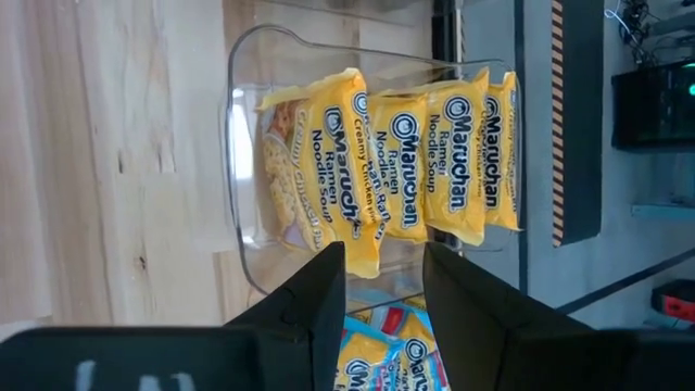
more distant: the spot at x=331, y=144 or the spot at x=335, y=47 - The spot at x=335, y=47.
Euclidean distance the spot at x=508, y=129 to the spot at x=335, y=47 - 18.2cm.
distance between the spot at x=331, y=144 and the spot at x=17, y=200 - 21.7cm.
